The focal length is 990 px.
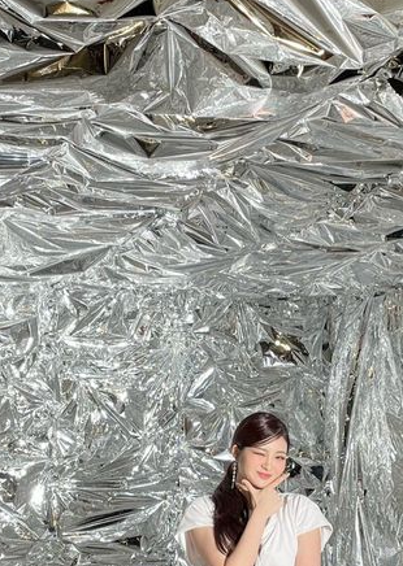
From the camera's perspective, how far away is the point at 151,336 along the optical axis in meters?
3.23

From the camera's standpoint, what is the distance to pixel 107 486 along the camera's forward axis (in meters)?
3.08

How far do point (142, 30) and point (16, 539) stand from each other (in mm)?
1856

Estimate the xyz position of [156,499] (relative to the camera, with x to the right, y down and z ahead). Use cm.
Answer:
(-14, 69, 312)

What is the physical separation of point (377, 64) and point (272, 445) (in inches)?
43.6

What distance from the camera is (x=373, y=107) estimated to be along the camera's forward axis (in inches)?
74.1

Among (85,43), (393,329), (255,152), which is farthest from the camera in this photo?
(393,329)

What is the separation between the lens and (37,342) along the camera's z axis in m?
3.15

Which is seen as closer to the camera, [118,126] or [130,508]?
[118,126]

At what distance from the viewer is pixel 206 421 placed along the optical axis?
3201mm

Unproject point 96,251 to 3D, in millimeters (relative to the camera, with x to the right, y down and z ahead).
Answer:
(-279, -81, 2693)

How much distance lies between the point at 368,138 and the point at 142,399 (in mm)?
1453

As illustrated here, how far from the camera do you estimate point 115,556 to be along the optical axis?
3040mm

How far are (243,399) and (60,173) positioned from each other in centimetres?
133

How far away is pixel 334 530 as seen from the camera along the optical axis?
10.0 feet

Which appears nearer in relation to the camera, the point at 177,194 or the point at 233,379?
the point at 177,194

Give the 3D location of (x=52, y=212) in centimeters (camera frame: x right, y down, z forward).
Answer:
(-35, -16, 236)

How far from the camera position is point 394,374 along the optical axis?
290cm

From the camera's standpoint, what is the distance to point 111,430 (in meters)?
3.14

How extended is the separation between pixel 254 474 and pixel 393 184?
2.64ft

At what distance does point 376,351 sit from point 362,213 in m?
0.72

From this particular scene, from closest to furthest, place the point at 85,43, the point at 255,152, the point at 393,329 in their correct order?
the point at 85,43 < the point at 255,152 < the point at 393,329

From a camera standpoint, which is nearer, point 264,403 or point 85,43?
point 85,43
